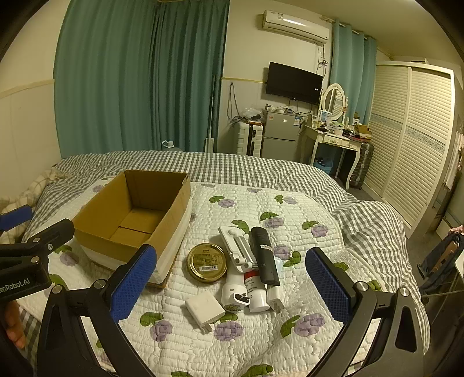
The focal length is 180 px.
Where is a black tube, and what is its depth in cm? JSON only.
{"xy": [265, 255], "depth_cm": 32.4}
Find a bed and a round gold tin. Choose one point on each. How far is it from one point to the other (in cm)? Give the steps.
Bed: pixel (261, 174), depth ≈ 66.8 cm
Round gold tin: pixel (206, 262), depth ≈ 31.8 cm
Offset across the image ≈ 26.0 cm
Depth offset = 66.8 - 31.8 = 35.0 cm
Total distance = √(offset across the image² + depth offset²) = √(26.0² + 35.0²) = 43.6 cm
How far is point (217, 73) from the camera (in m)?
1.846
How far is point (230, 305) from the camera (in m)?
0.254
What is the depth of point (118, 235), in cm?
35.9
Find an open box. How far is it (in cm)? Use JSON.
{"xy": [130, 221], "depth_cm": 40.2}
